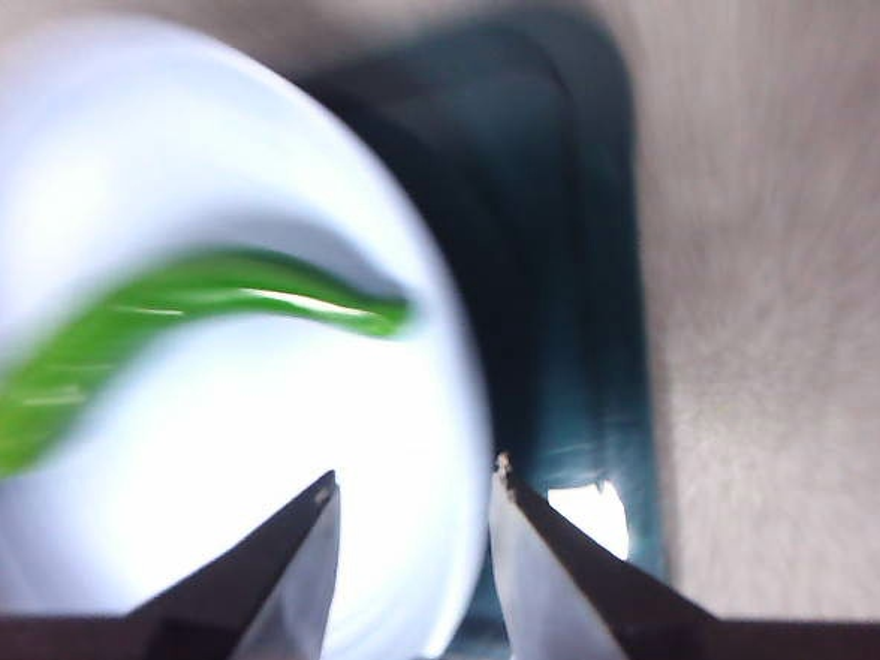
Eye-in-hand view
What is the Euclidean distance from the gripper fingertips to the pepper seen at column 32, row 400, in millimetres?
Looks like 141 mm.
